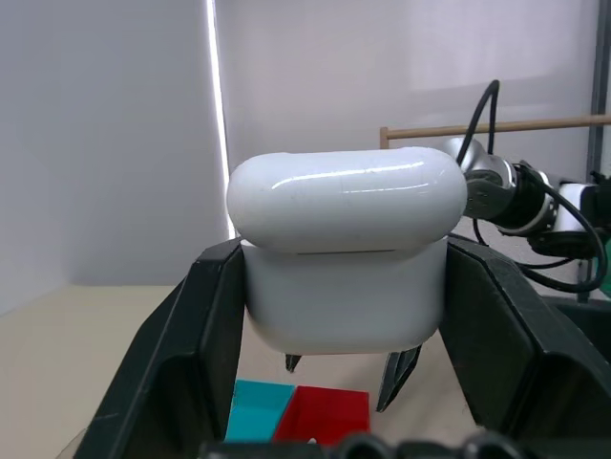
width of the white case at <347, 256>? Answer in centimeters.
Somewhere near 4.6 cm.
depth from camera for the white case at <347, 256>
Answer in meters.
Looks like 0.084 m.
